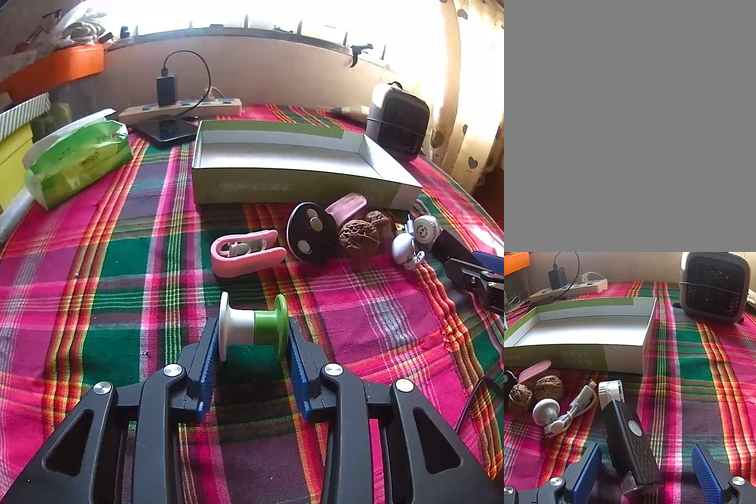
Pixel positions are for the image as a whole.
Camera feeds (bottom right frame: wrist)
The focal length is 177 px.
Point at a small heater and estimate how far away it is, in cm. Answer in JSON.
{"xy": [715, 284], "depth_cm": 22.2}
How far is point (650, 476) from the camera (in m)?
0.094
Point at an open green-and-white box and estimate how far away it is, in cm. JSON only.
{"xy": [577, 335], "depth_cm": 24.0}
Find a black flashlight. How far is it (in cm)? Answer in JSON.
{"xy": [630, 438], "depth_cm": 10.8}
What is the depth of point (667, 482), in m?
0.113
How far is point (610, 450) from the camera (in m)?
0.116
